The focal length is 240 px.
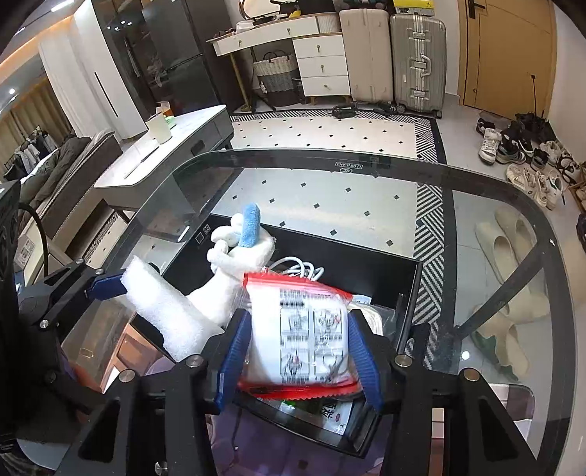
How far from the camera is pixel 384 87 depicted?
4.180 feet

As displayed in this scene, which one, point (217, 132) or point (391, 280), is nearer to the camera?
point (391, 280)

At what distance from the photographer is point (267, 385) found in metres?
0.099

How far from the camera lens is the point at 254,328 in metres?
0.108

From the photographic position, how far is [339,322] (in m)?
0.112

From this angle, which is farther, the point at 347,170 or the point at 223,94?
the point at 223,94

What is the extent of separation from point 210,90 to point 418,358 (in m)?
2.210

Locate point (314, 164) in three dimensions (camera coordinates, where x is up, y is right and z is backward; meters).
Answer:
(0.119, 0.034, -0.371)

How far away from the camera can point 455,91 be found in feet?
4.480

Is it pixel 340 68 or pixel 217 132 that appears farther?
pixel 340 68

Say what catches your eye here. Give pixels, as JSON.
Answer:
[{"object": "red-edged clear plastic packet", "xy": [306, 330]}]

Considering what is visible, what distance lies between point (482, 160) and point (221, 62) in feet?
6.561

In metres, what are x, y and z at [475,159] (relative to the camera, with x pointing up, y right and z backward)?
(0.438, 0.947, -0.941)

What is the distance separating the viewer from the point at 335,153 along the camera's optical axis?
35.5 cm

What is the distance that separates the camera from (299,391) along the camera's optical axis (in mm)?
102

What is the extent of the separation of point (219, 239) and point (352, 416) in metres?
0.161

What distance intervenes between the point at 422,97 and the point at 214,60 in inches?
62.40

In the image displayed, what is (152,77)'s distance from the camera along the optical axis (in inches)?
67.74
